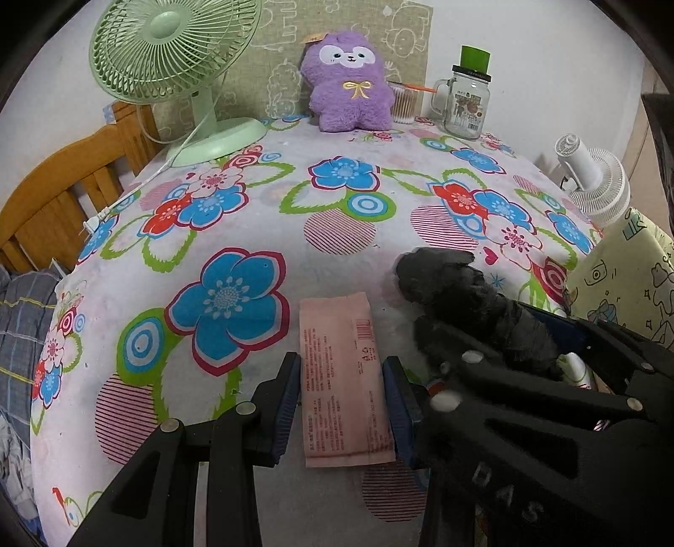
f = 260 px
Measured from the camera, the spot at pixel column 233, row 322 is 14.2 cm away.
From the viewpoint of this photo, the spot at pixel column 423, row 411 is 7.3 cm away.
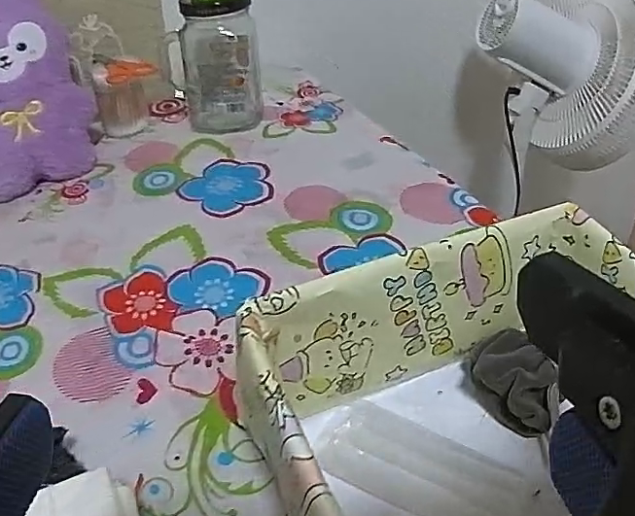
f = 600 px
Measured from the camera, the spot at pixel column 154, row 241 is 46.4 cm away.
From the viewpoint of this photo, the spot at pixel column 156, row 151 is 58.2 cm away.
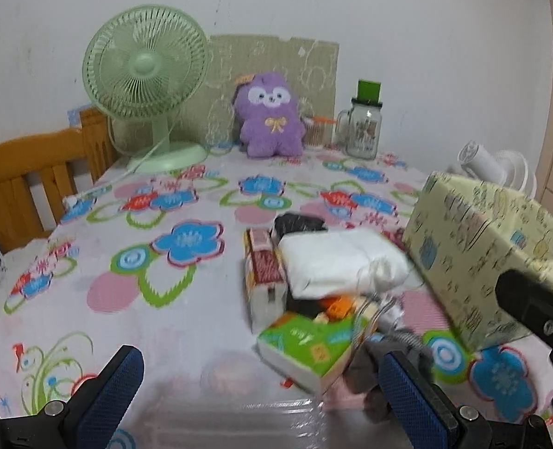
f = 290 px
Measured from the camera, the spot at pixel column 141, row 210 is 36.8 cm away.
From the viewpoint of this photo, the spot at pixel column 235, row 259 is 28.3 cm away.
